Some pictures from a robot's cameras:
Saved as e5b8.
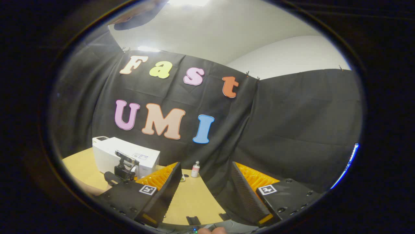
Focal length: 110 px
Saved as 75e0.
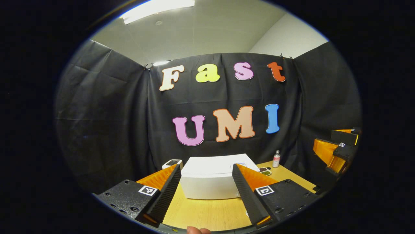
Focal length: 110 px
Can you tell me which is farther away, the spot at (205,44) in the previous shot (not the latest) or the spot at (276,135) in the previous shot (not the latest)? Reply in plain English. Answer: The more distant is the spot at (205,44) in the previous shot (not the latest).
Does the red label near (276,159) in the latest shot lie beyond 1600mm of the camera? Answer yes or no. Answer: No.
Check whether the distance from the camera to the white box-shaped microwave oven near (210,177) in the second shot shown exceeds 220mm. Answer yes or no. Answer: Yes.
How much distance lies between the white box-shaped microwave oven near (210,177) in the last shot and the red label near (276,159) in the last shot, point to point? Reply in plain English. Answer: Looks like 618mm.
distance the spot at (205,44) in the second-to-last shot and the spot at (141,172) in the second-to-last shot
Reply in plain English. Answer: It comes to 2695mm.
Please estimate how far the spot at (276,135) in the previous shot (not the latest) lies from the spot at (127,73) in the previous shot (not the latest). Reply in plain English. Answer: My estimate is 1513mm.
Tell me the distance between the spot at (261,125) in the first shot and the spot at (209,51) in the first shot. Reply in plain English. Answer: Best guess: 2325mm.
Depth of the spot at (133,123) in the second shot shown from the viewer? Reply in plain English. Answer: Maybe 753mm.
